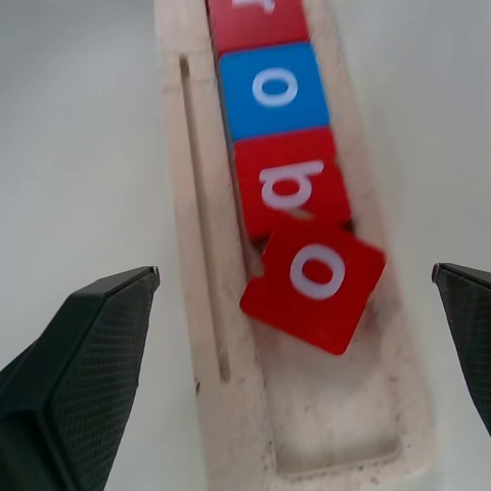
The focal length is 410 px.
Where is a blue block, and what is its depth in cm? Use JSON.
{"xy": [271, 86], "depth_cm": 11.7}
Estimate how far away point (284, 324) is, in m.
0.10
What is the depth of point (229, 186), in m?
0.12
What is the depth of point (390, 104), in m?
0.13
